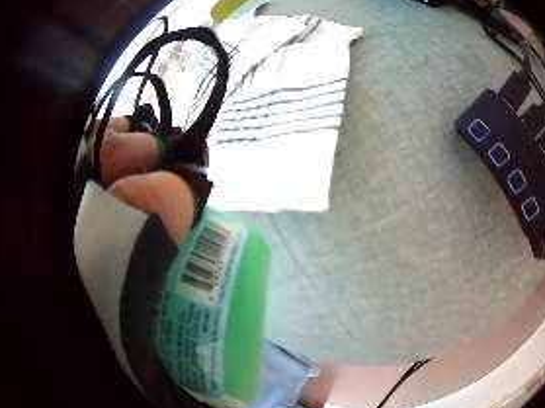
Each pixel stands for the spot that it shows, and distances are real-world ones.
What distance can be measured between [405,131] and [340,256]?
11.2 centimetres

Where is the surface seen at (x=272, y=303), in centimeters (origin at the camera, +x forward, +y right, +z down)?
(18.8, -0.9, 13.0)

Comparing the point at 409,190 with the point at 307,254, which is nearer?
the point at 409,190

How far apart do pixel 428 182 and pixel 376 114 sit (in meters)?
0.065

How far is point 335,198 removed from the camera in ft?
0.386

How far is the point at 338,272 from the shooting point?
0.405ft

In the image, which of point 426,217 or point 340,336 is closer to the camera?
point 426,217

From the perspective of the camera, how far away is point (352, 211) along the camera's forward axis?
110 millimetres

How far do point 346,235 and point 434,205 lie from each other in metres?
0.072

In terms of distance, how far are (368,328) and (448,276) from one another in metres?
0.097

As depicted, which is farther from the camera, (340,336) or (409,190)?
(340,336)

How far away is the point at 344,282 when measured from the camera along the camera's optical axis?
0.121m

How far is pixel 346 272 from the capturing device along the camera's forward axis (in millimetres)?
119

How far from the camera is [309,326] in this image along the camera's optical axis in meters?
0.158

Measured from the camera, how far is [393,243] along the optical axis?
0.091m

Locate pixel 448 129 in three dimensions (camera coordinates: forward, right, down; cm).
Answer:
(5.3, 11.5, -5.4)

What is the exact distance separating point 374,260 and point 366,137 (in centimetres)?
9.7

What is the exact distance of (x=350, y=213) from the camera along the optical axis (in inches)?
4.37

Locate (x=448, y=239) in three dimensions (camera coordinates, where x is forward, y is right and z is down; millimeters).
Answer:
(62, 120, 28)

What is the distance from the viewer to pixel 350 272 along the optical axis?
0.382 ft

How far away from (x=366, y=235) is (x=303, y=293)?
0.312ft
